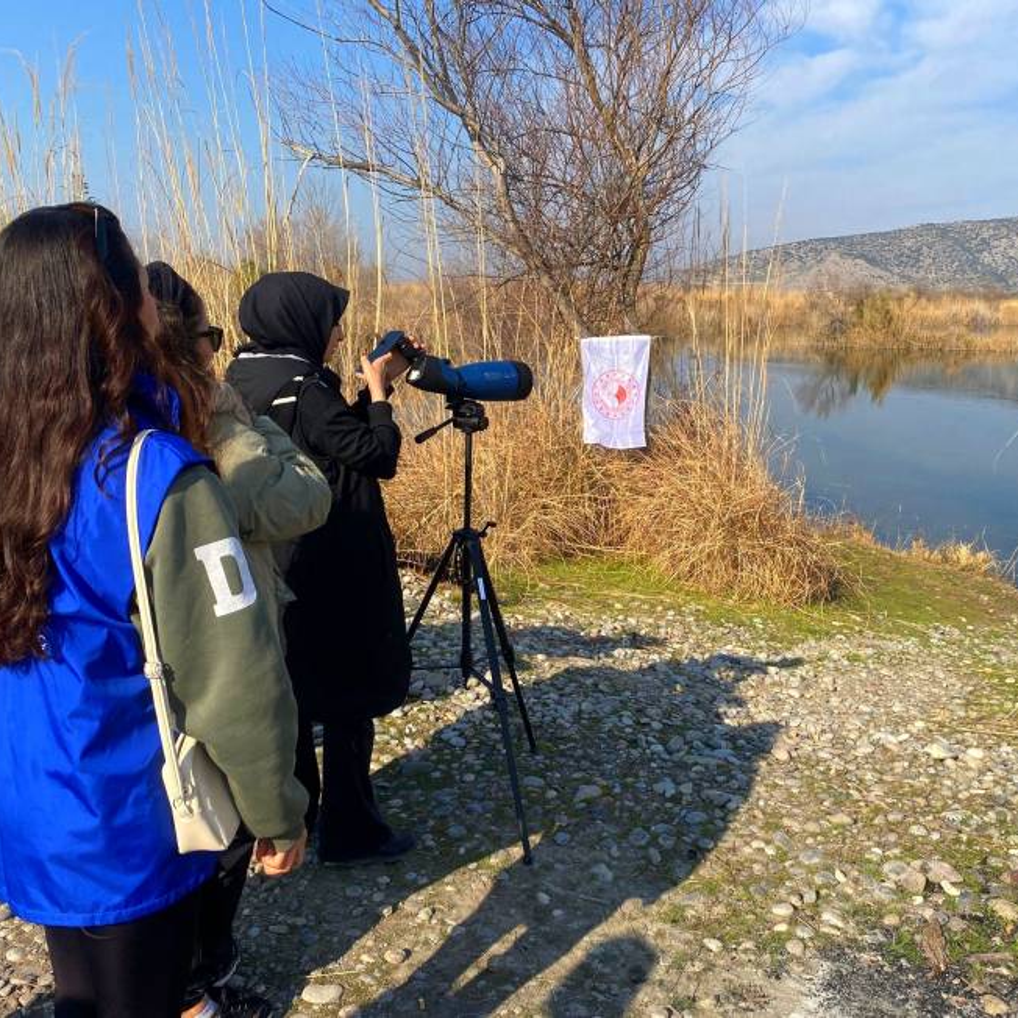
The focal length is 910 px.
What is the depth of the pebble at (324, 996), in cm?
221.9
